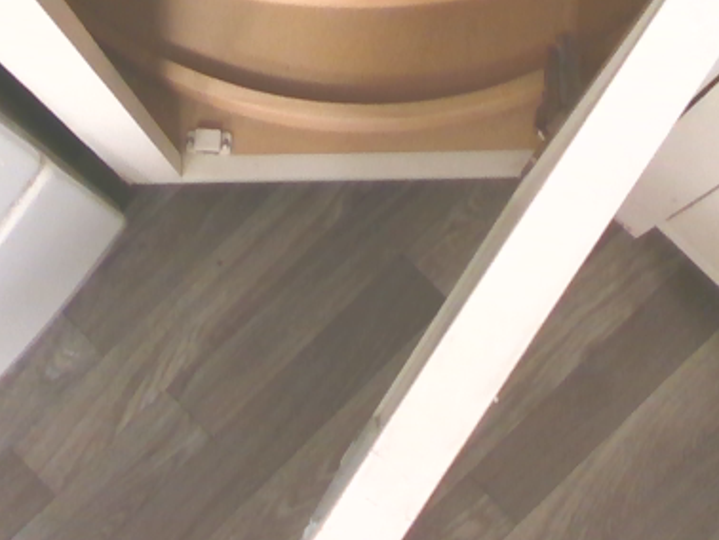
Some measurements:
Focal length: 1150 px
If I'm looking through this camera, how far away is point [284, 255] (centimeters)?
It's roughly 111.0 cm from the lens.
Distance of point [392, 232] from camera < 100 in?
yes
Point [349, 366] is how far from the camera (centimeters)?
Point [349, 366] sits about 110.2 cm away.
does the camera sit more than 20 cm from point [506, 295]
yes
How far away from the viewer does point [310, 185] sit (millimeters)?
Maybe 1116 mm.
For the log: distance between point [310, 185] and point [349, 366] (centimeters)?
That's roughly 17.9 cm.
